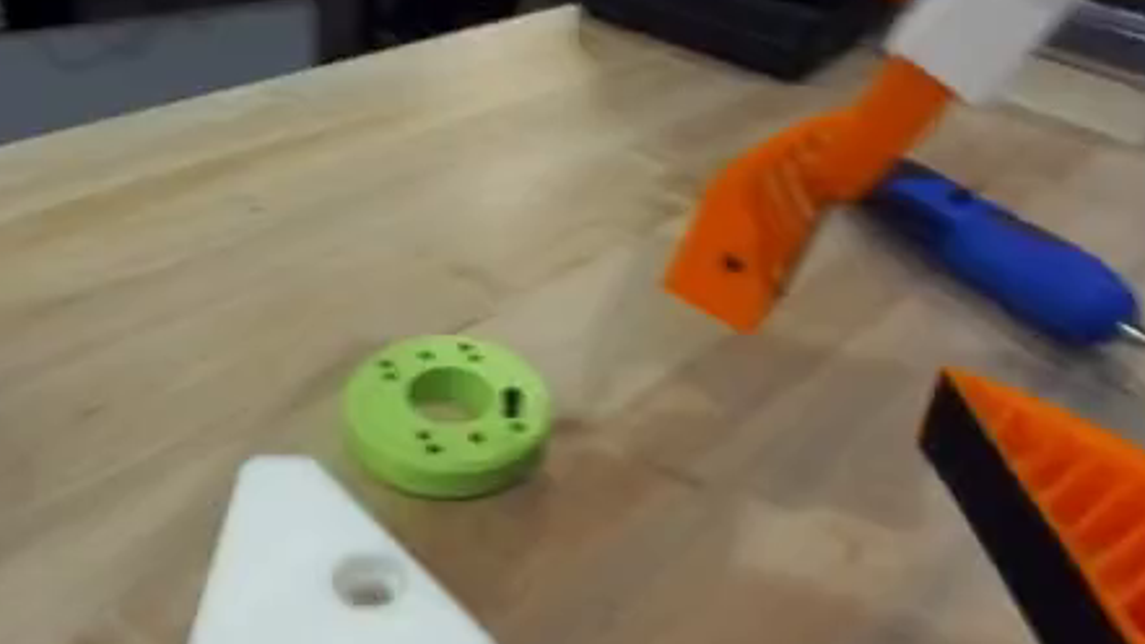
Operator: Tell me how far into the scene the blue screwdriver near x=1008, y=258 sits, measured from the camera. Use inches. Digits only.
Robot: 20.4
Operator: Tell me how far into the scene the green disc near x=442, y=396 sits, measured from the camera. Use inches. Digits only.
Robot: 16.8
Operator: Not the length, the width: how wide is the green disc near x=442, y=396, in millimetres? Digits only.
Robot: 85
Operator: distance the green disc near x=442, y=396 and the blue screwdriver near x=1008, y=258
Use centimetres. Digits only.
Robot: 32.7
